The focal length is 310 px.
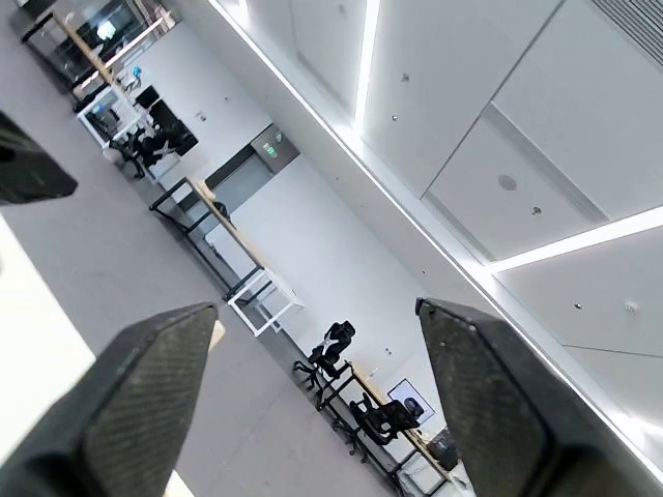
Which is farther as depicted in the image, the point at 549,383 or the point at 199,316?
the point at 199,316

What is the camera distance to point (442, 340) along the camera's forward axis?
0.08m

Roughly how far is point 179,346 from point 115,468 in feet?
0.09

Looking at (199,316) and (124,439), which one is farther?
(199,316)

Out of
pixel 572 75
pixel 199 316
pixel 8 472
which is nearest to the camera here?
pixel 8 472

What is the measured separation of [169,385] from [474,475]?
0.240 feet

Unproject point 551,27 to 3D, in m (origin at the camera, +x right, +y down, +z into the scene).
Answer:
(1.098, -1.210, 1.508)

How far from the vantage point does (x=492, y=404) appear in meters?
0.06

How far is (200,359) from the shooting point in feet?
0.30

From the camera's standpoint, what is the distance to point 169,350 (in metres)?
0.07

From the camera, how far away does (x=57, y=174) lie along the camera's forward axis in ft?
0.48

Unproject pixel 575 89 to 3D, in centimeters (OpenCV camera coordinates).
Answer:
(129.2, -96.7, 161.5)

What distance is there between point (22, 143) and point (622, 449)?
0.20 metres

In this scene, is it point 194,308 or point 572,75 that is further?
point 572,75

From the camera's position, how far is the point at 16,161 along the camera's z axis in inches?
5.06

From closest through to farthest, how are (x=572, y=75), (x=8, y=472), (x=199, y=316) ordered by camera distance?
1. (x=8, y=472)
2. (x=199, y=316)
3. (x=572, y=75)

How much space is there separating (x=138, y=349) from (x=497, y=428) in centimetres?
7.4

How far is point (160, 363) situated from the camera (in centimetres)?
7.0

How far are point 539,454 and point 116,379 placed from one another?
0.246ft

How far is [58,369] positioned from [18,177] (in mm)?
321

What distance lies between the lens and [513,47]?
1.69m

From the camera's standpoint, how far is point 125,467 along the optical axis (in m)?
0.06

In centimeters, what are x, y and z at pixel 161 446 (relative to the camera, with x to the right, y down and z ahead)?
(-3.7, 3.8, 7.0)
